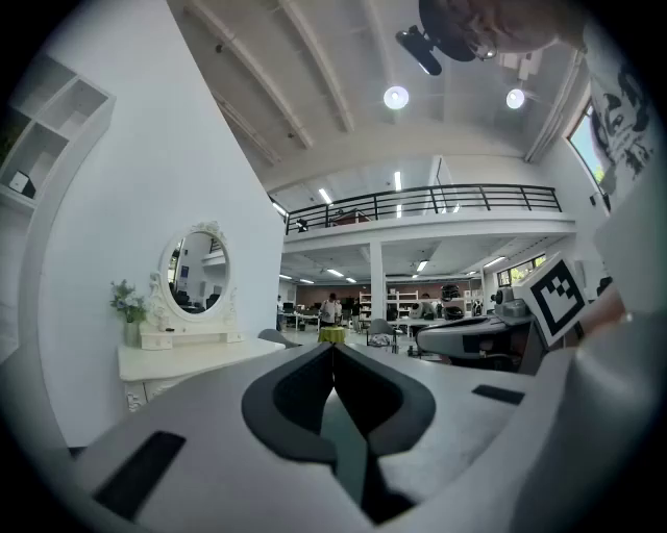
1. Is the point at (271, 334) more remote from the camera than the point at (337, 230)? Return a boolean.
false
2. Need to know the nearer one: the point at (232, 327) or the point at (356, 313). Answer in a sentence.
Checking the point at (232, 327) against the point at (356, 313), the one with less depth is the point at (232, 327).
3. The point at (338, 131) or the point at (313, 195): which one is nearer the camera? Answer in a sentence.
Looking at the point at (338, 131) and the point at (313, 195), the camera sits closer to the point at (338, 131).
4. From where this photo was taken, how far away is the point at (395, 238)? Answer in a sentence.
The picture puts the point at (395, 238) at a depth of 3.00 meters.
